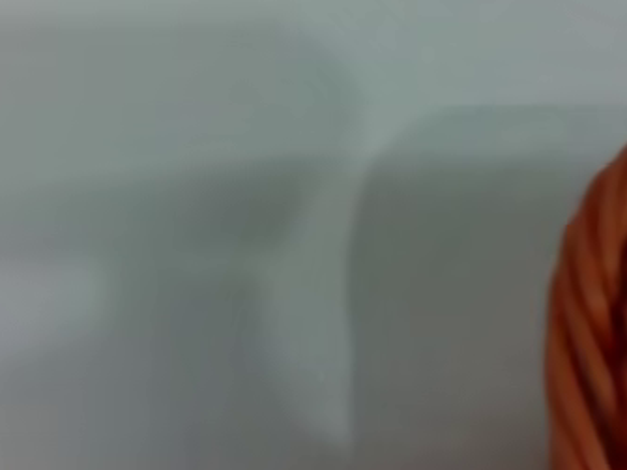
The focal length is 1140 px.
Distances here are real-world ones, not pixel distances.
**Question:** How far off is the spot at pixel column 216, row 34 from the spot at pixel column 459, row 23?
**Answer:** 6.5 cm

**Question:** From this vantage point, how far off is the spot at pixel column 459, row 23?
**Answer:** 30.3 cm

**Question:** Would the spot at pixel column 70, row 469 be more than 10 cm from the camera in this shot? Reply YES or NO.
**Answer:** YES

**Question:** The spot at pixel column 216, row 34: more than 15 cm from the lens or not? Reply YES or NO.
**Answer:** YES

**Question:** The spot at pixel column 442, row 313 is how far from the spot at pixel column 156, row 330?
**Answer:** 6.9 cm

